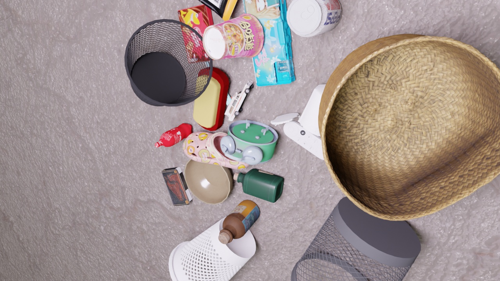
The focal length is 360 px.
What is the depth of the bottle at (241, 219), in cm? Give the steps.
Edges: (256, 203), (220, 242)
Real span ≈ 14.3 cm
Apparent span = √((256 - 220)² + (242 - 203)²) = 53 px
Distance from the camera = focal length × real span / apparent span = 360 × 14.3 / 53 = 97.1 cm
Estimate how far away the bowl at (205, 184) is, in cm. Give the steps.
Edges: (185, 180), (233, 180)
Real span ≈ 13.7 cm
Apparent span = 233 - 185 = 48 px
Distance from the camera = focal length × real span / apparent span = 360 × 13.7 / 48 = 102.8 cm
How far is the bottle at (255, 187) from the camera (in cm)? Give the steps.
Edges: (234, 175), (282, 191)
Real span ≈ 13.6 cm
Apparent span = √((282 - 234)² + (191 - 175)²) = 51 px
Distance from the camera = focal length × real span / apparent span = 360 × 13.6 / 51 = 96.0 cm
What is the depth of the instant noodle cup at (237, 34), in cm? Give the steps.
Edges: (202, 36), (264, 36)
Real span ≈ 13.5 cm
Apparent span = 264 - 202 = 62 px
Distance from the camera = focal length × real span / apparent span = 360 × 13.5 / 62 = 78.4 cm
